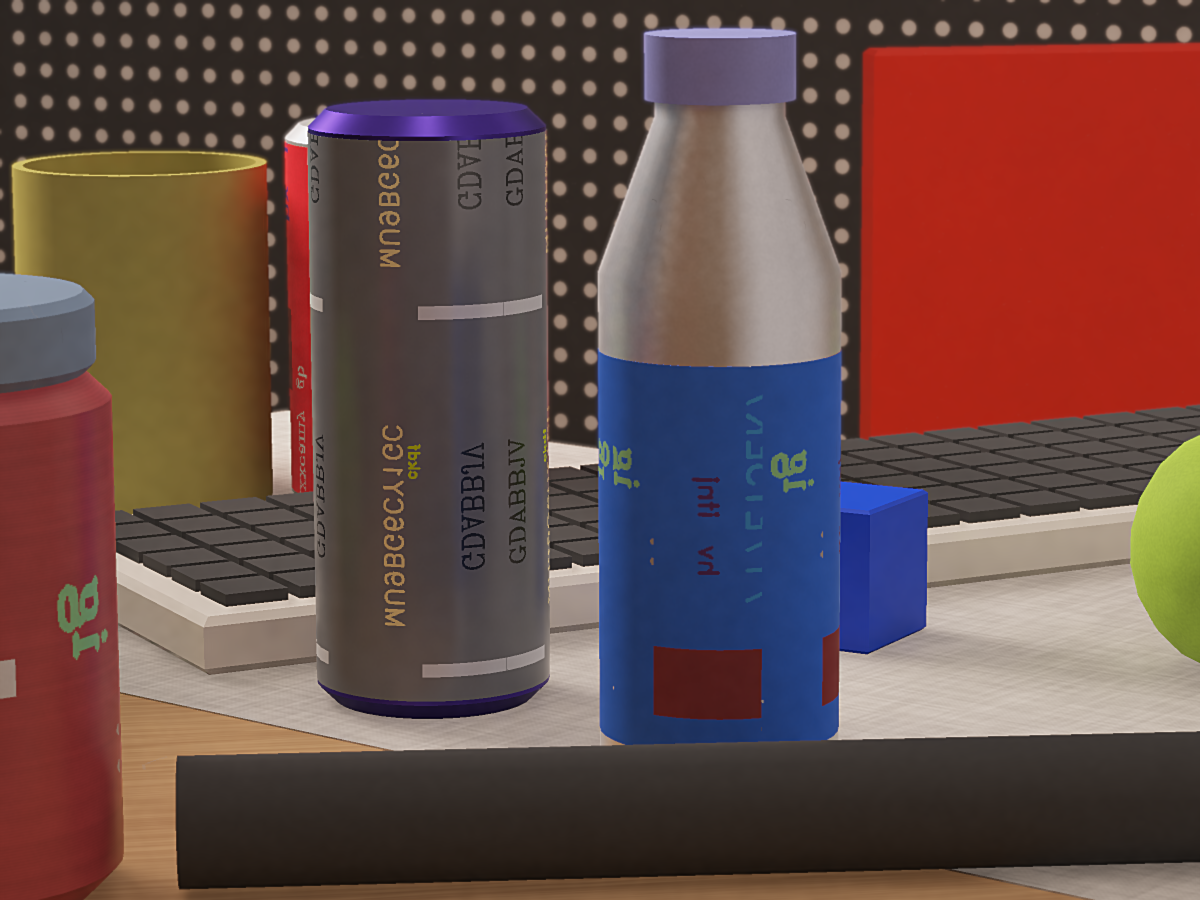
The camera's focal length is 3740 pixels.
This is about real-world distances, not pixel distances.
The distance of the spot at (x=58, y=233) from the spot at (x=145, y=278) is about 0.028 m.
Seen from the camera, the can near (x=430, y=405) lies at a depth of 0.815 m.
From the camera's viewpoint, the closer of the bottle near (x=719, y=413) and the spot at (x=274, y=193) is the bottle near (x=719, y=413).
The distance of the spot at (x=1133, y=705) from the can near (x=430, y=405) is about 0.173 m.
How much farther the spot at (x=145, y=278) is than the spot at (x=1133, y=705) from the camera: 0.208 m.
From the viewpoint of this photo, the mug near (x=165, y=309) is 1.052 m away.
